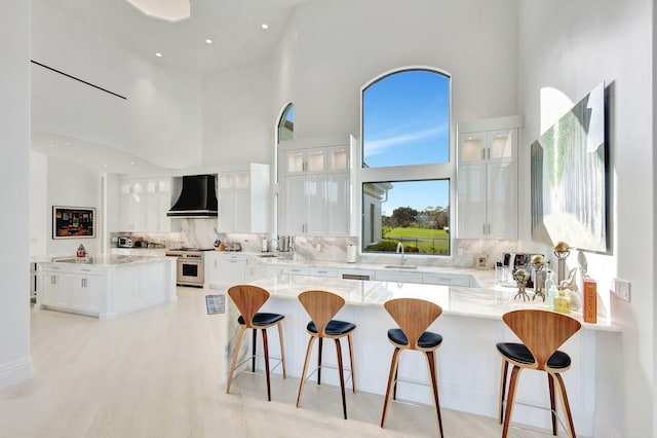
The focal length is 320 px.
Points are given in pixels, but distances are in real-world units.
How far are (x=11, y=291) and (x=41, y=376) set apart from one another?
87cm

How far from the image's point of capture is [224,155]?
26.1 feet

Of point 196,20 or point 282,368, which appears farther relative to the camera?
point 196,20

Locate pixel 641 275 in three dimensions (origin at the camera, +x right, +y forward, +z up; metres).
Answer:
(1.71, 1.75, -0.31)

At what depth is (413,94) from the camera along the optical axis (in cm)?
510

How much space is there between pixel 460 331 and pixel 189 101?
319 inches

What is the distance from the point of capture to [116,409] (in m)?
2.54

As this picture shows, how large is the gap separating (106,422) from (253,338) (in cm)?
127

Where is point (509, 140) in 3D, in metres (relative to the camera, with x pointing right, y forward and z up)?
(2.37, 4.18, 1.03)

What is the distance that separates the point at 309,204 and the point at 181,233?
4.78 metres

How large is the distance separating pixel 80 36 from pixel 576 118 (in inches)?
308

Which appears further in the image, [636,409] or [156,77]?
[156,77]

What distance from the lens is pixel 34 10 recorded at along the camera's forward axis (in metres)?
5.26

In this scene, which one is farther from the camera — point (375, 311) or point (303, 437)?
point (375, 311)

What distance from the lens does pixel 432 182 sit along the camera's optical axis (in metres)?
4.97

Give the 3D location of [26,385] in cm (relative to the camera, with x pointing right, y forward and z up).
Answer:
(-277, 293, -152)

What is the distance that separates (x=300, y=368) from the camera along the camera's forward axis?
3.11 m

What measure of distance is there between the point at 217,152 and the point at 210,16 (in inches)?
119

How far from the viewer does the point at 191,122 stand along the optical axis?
8.07 meters

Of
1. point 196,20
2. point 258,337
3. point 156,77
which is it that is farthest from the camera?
point 156,77

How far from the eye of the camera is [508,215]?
414cm

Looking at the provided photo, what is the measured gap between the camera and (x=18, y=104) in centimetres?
304

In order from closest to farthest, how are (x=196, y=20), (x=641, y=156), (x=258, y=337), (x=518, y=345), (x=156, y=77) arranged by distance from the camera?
(x=641, y=156) → (x=518, y=345) → (x=258, y=337) → (x=196, y=20) → (x=156, y=77)
